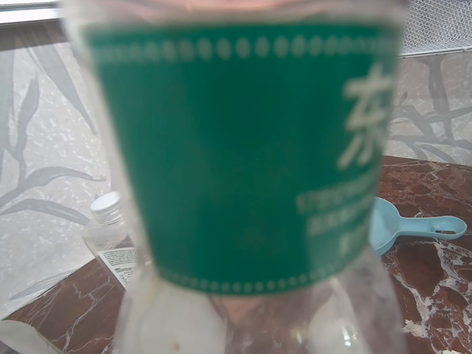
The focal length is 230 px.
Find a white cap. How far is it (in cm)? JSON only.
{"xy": [105, 207], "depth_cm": 27.7}
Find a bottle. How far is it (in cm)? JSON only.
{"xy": [110, 244], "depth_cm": 29.5}
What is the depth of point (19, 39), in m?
0.369
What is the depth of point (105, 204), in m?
0.280
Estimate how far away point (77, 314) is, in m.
0.368
